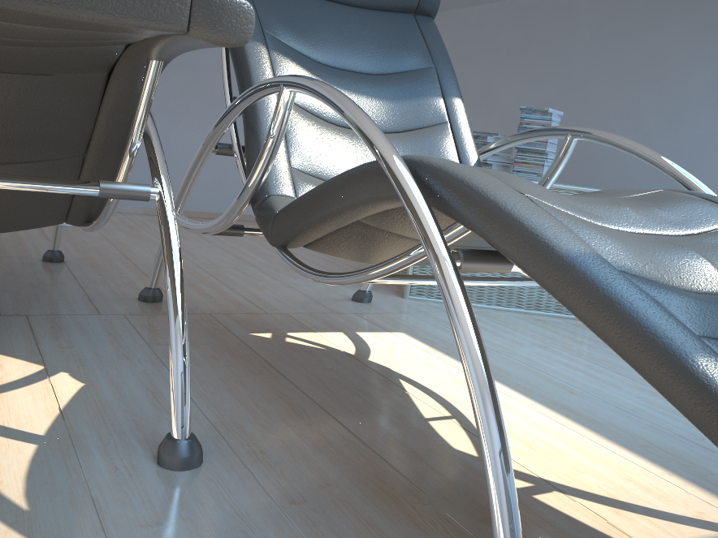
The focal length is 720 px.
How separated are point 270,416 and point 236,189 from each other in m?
3.27

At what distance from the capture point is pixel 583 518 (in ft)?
3.86

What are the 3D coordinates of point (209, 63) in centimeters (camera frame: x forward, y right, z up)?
(433, -89, 123)

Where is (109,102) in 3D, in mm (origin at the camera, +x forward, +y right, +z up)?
(1348, -463, 309)

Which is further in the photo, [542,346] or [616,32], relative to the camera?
[616,32]

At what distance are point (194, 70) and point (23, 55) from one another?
3363 millimetres

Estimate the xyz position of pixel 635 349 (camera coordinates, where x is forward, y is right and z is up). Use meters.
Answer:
(0.74, 0.29, -0.08)

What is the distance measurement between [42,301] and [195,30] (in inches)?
62.5

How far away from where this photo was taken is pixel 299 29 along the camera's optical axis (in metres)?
1.93

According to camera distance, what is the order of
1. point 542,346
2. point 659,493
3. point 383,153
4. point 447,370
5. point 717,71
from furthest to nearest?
1. point 717,71
2. point 542,346
3. point 447,370
4. point 659,493
5. point 383,153

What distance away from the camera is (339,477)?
1220 mm

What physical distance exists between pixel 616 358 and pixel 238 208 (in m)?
1.34

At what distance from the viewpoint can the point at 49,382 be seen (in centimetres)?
149

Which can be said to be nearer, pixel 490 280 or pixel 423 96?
pixel 490 280

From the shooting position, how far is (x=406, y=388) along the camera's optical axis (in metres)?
1.72

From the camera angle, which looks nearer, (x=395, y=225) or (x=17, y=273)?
(x=395, y=225)

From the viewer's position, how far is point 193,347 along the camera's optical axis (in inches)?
72.5

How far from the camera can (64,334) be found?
1.82 metres

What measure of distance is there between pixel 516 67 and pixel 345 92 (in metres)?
2.45

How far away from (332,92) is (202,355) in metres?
0.84

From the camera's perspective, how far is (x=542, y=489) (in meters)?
1.26

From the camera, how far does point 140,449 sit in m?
1.24

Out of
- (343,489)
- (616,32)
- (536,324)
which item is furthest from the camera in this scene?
(616,32)
